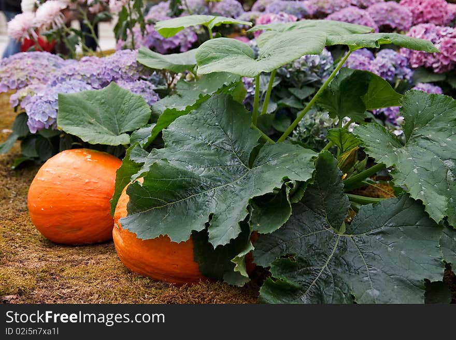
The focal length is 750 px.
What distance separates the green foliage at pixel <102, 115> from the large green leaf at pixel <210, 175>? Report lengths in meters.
0.47 m
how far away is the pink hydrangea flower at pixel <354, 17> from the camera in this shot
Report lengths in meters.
2.65 m
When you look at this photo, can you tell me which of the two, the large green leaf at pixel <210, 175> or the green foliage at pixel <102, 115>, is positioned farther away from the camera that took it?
the green foliage
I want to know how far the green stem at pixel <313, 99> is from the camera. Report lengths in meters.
1.81 m
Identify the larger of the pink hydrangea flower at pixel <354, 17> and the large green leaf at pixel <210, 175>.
the large green leaf
